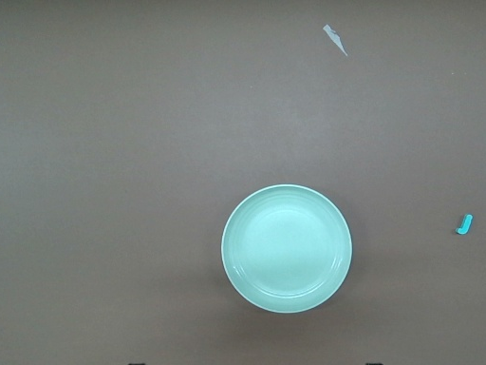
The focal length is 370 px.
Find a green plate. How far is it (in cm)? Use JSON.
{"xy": [287, 237], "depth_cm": 57.7}
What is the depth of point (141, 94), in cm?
55.2
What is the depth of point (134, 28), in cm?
54.0
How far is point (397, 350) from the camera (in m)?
0.601
